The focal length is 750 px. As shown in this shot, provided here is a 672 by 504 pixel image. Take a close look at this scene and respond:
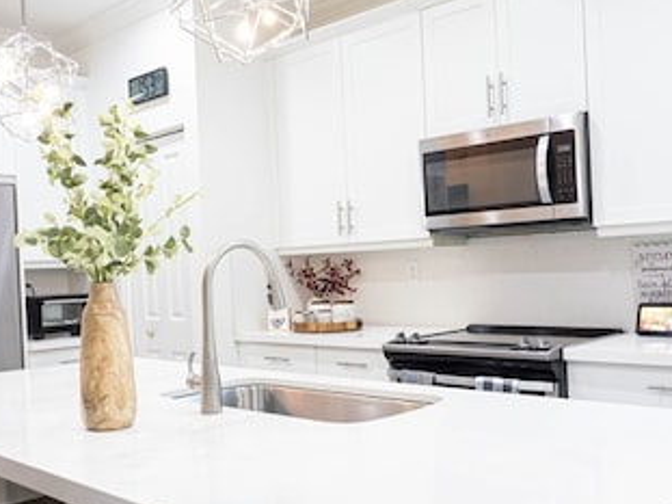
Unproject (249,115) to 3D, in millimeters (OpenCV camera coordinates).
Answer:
(-485, -742, 4152)

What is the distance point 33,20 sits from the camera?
4417 mm

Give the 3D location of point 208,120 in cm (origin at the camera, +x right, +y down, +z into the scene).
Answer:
(-68, -68, 393)

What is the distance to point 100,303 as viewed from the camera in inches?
63.2

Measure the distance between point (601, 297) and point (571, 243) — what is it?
0.88 feet

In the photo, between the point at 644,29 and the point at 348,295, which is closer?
the point at 644,29

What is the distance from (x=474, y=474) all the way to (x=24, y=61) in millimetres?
2126

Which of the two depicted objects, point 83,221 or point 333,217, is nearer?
point 83,221

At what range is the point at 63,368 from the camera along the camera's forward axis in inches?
102

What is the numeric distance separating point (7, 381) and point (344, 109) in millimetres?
2194

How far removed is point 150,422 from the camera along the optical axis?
1657mm

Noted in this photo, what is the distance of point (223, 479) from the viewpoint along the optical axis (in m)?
1.18

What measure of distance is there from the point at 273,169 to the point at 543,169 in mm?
1658

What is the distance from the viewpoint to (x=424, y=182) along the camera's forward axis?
3464mm

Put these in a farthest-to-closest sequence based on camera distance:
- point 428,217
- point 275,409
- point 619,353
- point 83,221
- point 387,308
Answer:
point 387,308
point 428,217
point 619,353
point 275,409
point 83,221

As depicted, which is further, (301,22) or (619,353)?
(619,353)

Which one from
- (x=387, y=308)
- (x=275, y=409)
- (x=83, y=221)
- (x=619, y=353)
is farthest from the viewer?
(x=387, y=308)

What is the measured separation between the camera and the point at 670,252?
3.13m

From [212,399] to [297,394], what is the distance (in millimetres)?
441

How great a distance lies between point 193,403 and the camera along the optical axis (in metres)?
1.90

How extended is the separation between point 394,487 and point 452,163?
2.43 meters

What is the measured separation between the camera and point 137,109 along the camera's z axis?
425 cm

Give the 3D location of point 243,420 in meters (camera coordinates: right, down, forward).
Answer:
(-0.21, 0.38, 1.64)
